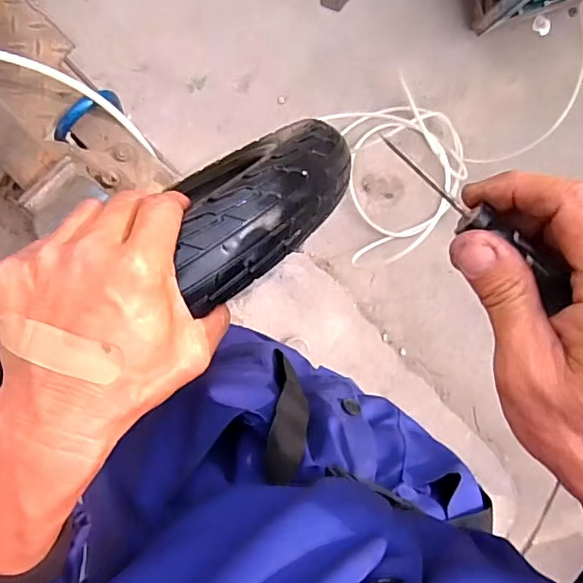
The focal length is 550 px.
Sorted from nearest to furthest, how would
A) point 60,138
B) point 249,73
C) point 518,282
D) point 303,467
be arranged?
1. point 518,282
2. point 303,467
3. point 60,138
4. point 249,73

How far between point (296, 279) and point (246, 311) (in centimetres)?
16.7

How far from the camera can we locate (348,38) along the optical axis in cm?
150.3

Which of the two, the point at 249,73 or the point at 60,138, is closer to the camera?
the point at 60,138

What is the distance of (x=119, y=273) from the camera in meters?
0.26

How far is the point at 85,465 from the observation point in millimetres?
258

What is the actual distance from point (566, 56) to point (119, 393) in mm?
1774

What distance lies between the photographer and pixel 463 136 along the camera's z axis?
1609 mm

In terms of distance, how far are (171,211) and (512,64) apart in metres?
1.58

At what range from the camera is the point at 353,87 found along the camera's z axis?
1518 mm

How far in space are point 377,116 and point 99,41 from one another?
735mm

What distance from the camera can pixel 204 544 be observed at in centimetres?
28.5

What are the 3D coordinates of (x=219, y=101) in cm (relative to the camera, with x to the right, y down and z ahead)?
(-19.1, -50.1, 145.6)

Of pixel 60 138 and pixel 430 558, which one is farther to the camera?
pixel 60 138

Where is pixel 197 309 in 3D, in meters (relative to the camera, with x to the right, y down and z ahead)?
(-0.053, 0.010, 0.308)

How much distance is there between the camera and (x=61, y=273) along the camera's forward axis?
26.0cm

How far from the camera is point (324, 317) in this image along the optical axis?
4.797 ft

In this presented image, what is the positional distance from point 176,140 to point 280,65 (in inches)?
13.22

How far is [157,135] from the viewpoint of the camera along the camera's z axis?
1429mm

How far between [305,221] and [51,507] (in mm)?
209

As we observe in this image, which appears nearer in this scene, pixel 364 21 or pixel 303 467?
pixel 303 467

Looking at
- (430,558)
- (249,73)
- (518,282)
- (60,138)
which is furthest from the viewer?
(249,73)

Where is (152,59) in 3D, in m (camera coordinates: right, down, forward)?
(-0.357, -0.594, 1.408)
